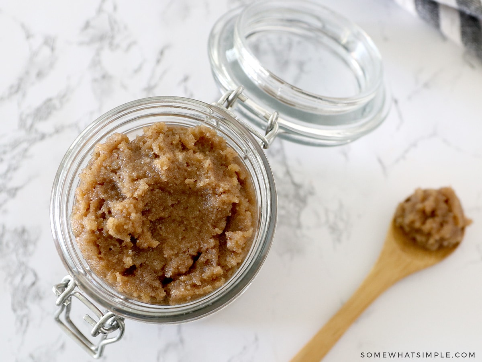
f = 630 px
lens-to-surface at (47, 245) distance: 28cm
lens-to-jar glass wall near (131, 128) distance: 26cm
lens-to-brown sugar scrub in jar near (164, 212) distance: 23cm
lens-to-metal clasp near (98, 326) distance: 23cm
lens-to-surface at (445, 27) distance: 32cm
lens-to-surface at (43, 304) distance: 27cm
range to the surface at (308, 54): 30cm
